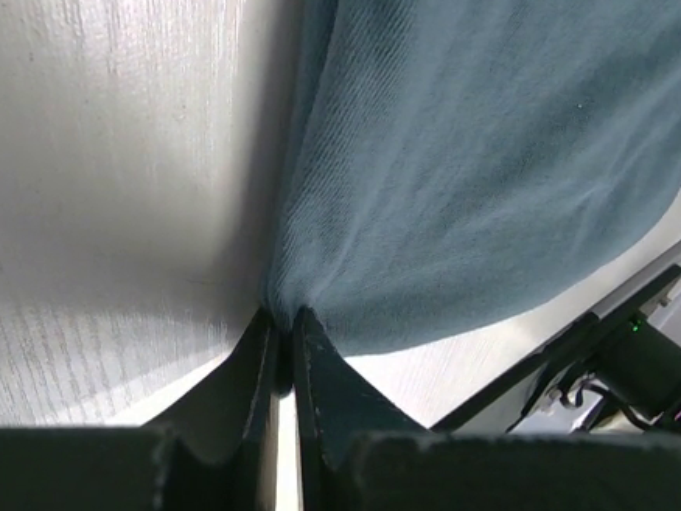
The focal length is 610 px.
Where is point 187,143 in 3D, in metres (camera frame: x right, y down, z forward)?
(-0.025, -0.017, 0.094)

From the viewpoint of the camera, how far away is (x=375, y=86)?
0.344 feet

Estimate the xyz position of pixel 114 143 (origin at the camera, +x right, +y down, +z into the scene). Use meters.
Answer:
(-0.033, -0.016, 0.084)

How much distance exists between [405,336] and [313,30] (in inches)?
4.13

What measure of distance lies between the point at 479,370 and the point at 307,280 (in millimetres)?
226

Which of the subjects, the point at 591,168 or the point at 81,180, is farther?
the point at 591,168

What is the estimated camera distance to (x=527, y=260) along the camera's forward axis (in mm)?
200

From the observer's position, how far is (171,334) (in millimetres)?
123

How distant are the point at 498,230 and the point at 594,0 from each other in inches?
2.56

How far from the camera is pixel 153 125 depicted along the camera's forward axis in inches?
3.42

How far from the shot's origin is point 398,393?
263 millimetres

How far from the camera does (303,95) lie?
103mm

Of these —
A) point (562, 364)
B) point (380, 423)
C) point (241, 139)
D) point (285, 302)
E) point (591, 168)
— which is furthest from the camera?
point (562, 364)

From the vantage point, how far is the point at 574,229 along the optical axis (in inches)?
8.41

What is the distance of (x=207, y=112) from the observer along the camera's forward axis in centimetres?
9.3

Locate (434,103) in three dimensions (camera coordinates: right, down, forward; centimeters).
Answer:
(1.8, -3.0, 12.1)

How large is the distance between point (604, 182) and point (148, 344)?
0.161 meters

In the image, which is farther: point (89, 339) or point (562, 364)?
point (562, 364)

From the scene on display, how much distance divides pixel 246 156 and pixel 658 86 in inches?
5.44

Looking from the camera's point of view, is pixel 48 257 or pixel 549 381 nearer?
pixel 48 257

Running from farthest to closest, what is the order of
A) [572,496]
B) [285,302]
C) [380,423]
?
1. [285,302]
2. [380,423]
3. [572,496]

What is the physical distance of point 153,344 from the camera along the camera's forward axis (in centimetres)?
12.0

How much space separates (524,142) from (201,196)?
89 millimetres
